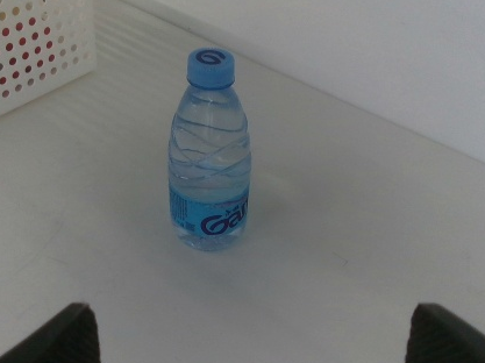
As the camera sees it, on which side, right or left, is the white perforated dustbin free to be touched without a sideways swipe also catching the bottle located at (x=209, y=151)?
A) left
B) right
A
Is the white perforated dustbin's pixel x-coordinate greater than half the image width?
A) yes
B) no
B
